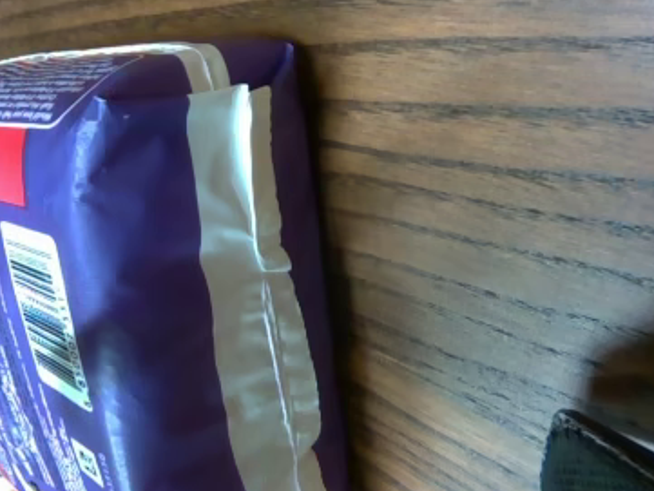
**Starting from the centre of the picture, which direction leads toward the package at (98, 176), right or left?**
left

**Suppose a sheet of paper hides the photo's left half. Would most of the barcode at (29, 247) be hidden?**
yes

